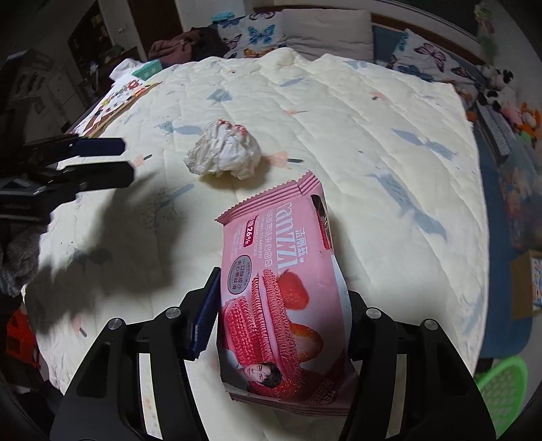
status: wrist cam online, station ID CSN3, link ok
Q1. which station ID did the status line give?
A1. Station ID CSN3

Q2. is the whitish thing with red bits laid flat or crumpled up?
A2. It's crumpled up into a ball.

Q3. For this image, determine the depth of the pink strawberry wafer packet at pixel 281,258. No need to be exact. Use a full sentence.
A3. As far as I can tell, the pink strawberry wafer packet at pixel 281,258 is 0.09 m from the camera.

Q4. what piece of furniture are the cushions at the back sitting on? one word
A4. Bed

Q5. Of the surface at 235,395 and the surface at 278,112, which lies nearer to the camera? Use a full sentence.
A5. Between the surface at 235,395 and the surface at 278,112, the one closer to the camera is the surface at 235,395.

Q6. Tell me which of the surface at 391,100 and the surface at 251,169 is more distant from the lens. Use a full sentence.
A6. Between the surface at 391,100 and the surface at 251,169, the greater distance from the camera belongs to the surface at 391,100.

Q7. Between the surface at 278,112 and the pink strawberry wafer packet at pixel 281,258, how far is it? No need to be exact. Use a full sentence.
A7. The straight-line distance between the pink strawberry wafer packet at pixel 281,258 and the surface at 278,112 is 0.20 m.

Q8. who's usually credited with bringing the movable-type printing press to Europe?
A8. Johannes Gutenberg is usually credited with it, in the 15th century.

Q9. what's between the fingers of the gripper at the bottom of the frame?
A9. A pink packet with strawberry pictures on it is between its fingers.

